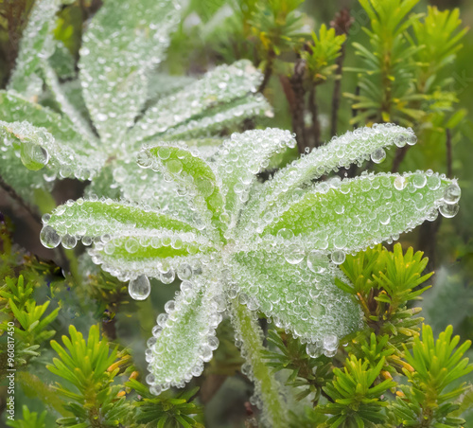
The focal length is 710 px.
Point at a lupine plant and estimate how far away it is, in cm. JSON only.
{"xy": [251, 244], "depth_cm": 8.9}
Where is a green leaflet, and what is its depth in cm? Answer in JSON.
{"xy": [361, 210], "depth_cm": 8.6}
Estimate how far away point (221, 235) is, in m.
0.090
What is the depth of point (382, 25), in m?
0.116
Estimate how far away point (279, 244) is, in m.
0.087
